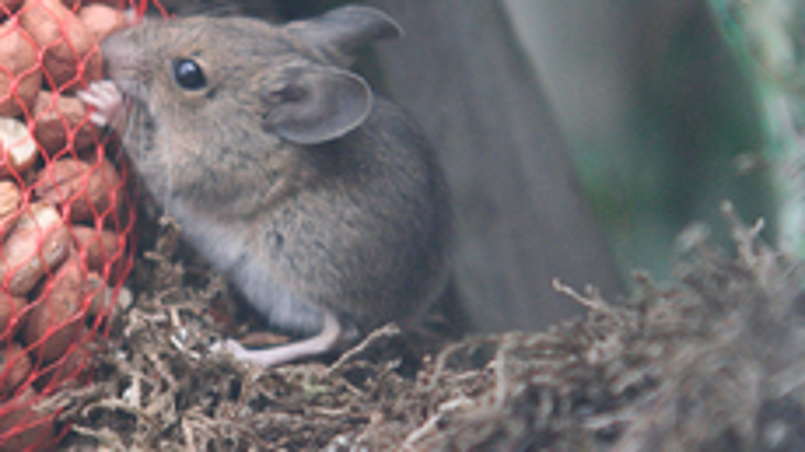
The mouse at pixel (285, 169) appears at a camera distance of 28.3 cm.
